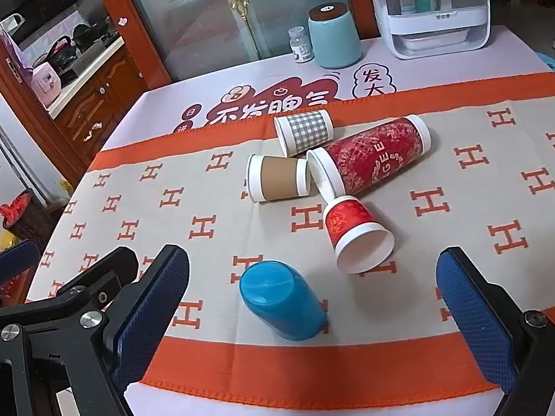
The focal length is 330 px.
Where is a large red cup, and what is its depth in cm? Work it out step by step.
Position in the image: (350, 164)
Endpoints: (362, 131), (380, 180)
Span in pixels = sqrt((380 - 362)^2 + (180 - 131)^2) = 52 px
Real span ≈ 7.4 cm
Depth = focal length * real span / span in pixels = 330 * 7.4 / 52 = 47.0 cm
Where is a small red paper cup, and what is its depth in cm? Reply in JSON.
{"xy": [362, 244], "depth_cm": 38.6}
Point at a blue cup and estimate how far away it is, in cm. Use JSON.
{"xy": [272, 289], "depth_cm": 30.5}
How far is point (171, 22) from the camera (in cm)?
89.7
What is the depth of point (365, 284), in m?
0.39
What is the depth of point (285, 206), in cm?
51.6
